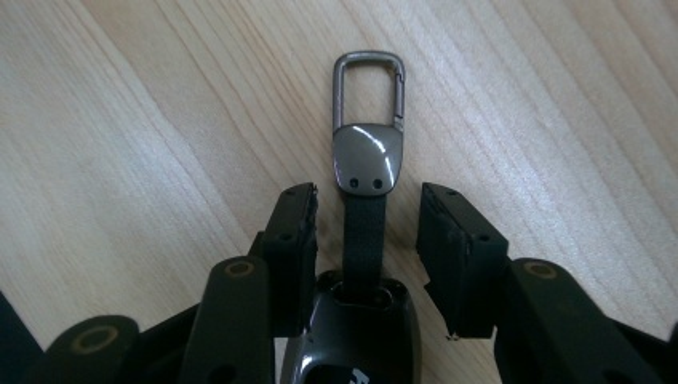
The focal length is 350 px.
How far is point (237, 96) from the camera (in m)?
0.111
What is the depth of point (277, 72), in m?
0.109
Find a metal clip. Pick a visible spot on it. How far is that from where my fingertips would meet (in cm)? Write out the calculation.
Where the fingertips would meet: at (365, 212), depth ≈ 11.2 cm
Metal clip: at (365, 143), depth ≈ 10.0 cm
Forward = object depth − fingertip depth = 10.0 − 11.2 = -1.2 cm
Right of the fingertips ≈ -0.1 cm
Down from the fingertips ≈ -2.0 cm
Total distance = √(forward² + right² + down²) = √((-1.2)² + (-0.1)² + (-2.0)²) = 2.3 cm
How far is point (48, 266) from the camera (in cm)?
12.2
